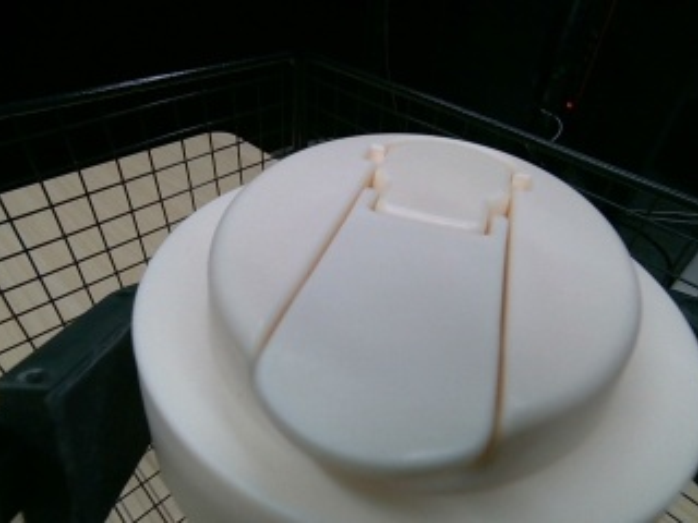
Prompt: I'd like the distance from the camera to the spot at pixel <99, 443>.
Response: 3 in

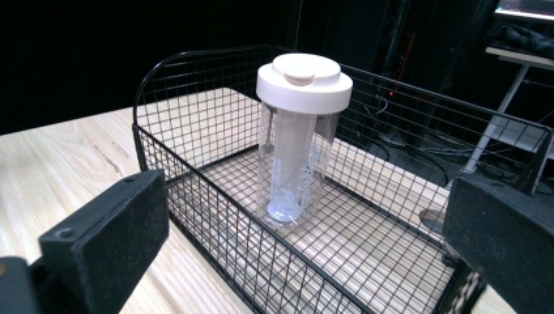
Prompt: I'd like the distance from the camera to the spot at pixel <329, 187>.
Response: 16 in

